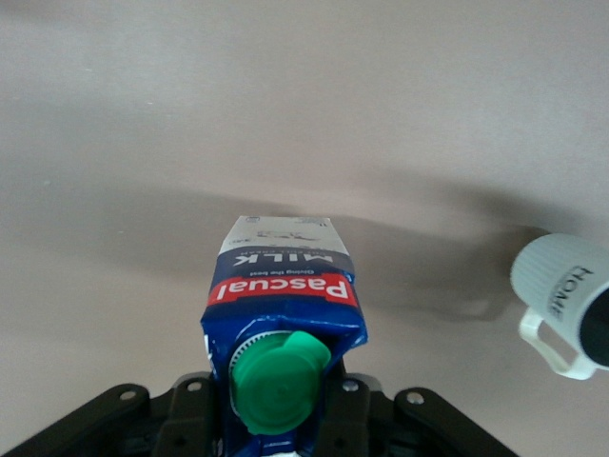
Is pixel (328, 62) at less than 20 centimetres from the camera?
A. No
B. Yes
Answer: A. No
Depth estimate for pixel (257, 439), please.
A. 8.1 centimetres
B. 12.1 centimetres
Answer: B. 12.1 centimetres
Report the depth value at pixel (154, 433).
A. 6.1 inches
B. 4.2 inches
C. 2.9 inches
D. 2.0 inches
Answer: B. 4.2 inches
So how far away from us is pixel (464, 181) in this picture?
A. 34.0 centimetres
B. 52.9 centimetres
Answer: A. 34.0 centimetres
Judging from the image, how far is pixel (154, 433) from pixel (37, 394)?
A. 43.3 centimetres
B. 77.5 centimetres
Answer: A. 43.3 centimetres
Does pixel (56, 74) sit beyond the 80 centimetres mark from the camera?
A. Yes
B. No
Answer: B. No
